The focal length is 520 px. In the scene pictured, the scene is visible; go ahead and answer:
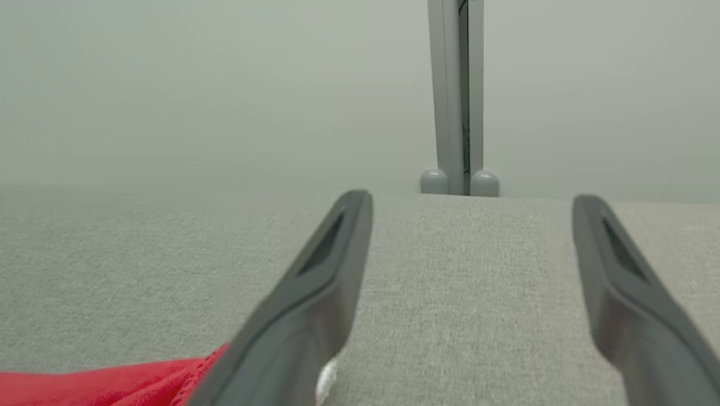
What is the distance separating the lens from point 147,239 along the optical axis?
0.392 m

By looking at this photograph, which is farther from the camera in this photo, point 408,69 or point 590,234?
point 408,69

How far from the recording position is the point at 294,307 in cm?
8.1

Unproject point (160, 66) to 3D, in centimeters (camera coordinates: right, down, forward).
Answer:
(-25.9, -18.3, 74.7)

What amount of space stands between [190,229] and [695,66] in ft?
1.773

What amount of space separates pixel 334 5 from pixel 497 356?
51.2cm

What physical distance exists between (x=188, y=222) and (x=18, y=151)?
64.8 cm

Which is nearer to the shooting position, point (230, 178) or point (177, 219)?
point (177, 219)

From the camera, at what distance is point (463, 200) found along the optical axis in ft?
1.345

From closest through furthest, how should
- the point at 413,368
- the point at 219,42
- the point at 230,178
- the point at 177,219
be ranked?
the point at 413,368 < the point at 177,219 < the point at 219,42 < the point at 230,178

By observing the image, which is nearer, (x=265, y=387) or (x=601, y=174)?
(x=265, y=387)

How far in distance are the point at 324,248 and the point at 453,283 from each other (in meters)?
0.213

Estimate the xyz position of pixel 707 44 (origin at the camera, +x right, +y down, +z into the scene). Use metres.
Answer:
(0.387, -0.179, 0.505)

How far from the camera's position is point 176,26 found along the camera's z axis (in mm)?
712

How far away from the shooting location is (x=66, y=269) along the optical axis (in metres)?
0.367

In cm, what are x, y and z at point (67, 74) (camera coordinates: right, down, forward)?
(-39.6, -17.9, 79.9)

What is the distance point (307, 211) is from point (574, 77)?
37.3cm

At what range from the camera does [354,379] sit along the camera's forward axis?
0.244 metres

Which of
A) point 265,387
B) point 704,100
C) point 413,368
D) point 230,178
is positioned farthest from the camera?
point 230,178

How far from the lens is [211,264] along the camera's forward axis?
1.137ft

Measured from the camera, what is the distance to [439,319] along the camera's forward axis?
0.269m

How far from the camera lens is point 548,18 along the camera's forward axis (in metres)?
0.557

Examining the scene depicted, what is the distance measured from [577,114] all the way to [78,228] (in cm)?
51.3
